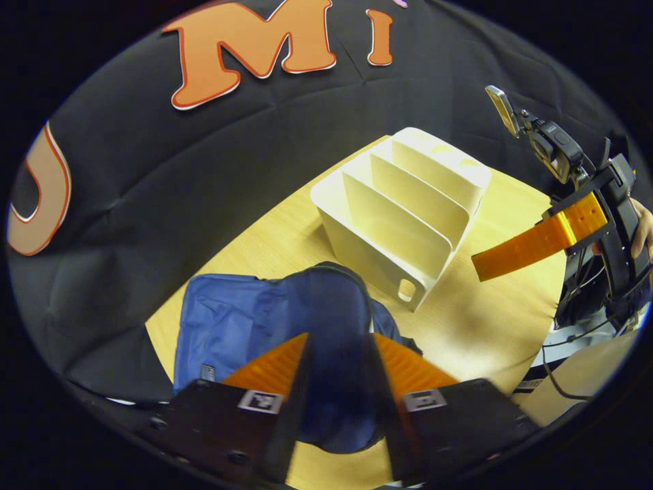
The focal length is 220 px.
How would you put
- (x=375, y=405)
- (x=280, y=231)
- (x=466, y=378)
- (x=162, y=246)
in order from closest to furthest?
(x=375, y=405) < (x=466, y=378) < (x=162, y=246) < (x=280, y=231)

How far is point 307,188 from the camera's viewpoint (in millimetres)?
633

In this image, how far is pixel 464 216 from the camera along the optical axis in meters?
0.33

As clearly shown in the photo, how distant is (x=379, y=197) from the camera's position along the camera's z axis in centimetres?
34.3

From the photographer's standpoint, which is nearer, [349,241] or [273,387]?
[273,387]

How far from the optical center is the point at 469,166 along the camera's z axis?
0.38 metres

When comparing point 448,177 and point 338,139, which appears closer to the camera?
point 448,177

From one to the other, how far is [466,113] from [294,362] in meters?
1.09

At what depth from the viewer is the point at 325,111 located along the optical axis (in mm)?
456

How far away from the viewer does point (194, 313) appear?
31.0cm

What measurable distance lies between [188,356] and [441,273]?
0.51 m

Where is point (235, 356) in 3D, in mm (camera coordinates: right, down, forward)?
(-148, 203, 284)

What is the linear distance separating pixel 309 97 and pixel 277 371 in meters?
0.54

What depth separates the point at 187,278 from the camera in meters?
0.50

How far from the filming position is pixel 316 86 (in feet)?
1.21

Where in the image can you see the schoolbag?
(217, 327)

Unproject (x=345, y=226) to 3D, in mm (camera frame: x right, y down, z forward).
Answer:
(27, -30, 306)

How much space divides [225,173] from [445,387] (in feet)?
1.56
